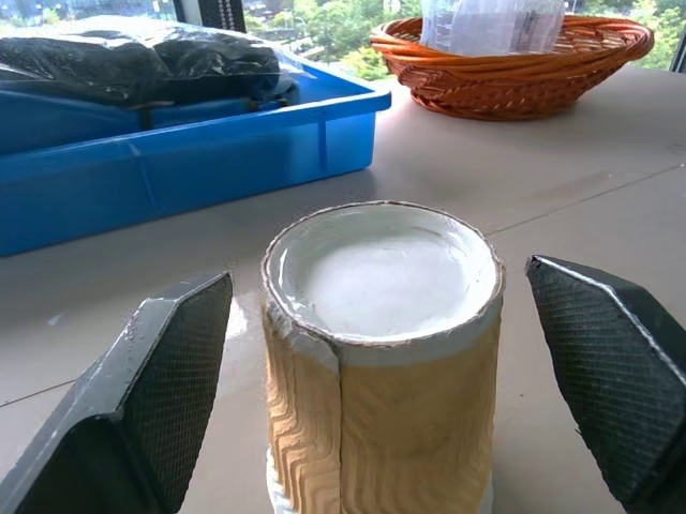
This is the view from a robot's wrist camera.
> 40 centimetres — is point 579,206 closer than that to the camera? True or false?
True
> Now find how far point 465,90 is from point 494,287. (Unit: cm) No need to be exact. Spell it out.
Thirty-six centimetres
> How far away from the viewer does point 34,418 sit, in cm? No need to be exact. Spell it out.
Sixteen centimetres
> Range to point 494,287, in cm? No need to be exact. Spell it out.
Nine centimetres
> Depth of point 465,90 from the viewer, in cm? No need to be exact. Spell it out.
Forty centimetres
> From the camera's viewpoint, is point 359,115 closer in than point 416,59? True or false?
True
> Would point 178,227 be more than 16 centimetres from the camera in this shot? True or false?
True
